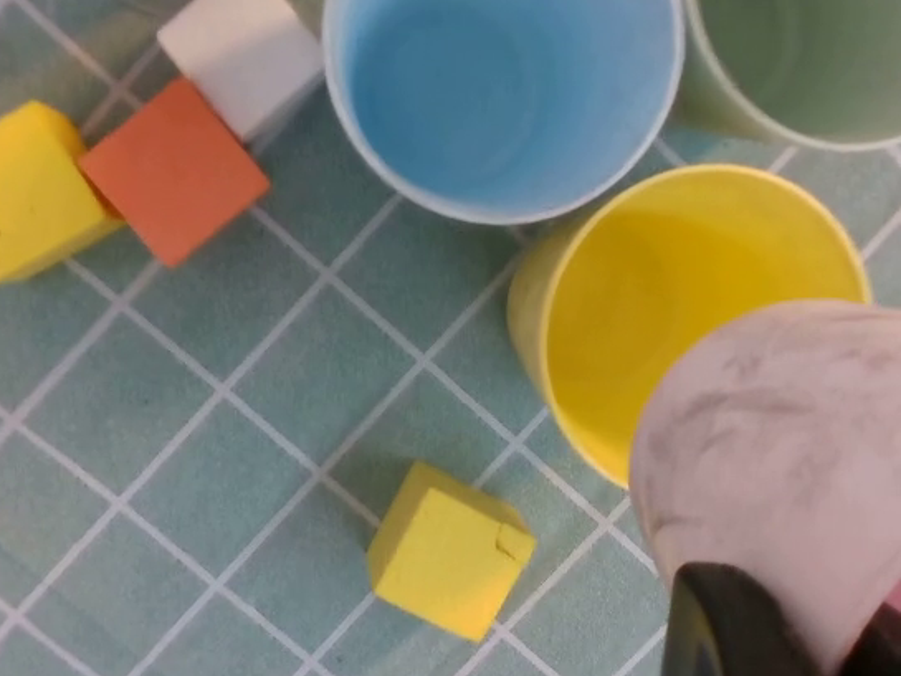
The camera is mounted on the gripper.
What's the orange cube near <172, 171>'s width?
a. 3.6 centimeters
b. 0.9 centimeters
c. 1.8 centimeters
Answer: a
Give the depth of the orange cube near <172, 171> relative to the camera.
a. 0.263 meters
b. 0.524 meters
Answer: a
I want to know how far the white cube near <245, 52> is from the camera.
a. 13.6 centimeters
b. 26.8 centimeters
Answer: b
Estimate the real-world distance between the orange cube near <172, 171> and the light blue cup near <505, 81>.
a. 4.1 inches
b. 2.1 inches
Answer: a
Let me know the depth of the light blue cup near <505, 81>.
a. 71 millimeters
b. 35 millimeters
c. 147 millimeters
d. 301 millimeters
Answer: d
